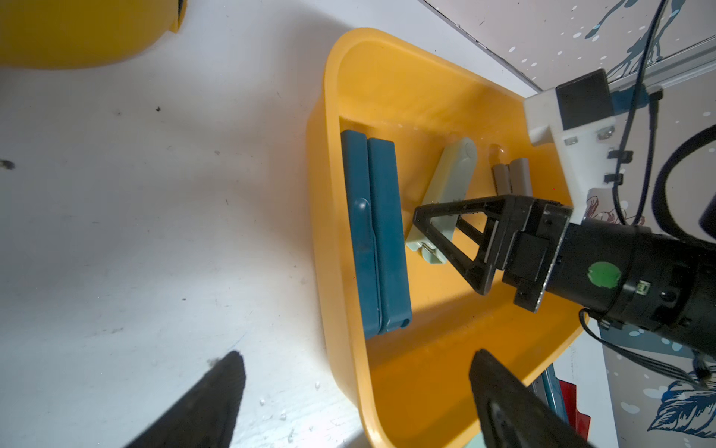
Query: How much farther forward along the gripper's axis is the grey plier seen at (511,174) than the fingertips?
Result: 25.2 cm
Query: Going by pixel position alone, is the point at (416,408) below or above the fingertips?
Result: Below
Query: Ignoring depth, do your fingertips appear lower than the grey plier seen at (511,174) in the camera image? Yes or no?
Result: Yes
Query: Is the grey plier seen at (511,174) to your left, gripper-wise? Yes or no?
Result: No
